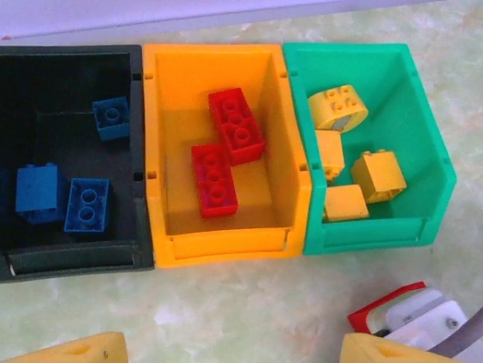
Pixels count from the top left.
Which way, left or right, should the orange bin @ [181, 72] be dragged across the image to reach the blue brick @ [87, 217]?
A. right B. left
B
Where the blue lego @ [111, 113] currently is, that's where the blue brick @ [87, 217] should go; what's the move in the camera's left/right, up/down and forward/back directions?
A. 0.011 m to the right, then 0.098 m down, then 0.032 m forward B. 0.011 m to the right, then 0.098 m up, then 0.032 m forward
B
To get the orange bin @ [181, 72] to the blue brick @ [87, 217], which way does it have to go in the frame: down or up?
A. up B. down
B
Would 0.16 m of travel straight ahead put the fingertips further forward than the orange bin @ [181, 72]?
A. Yes B. No
B
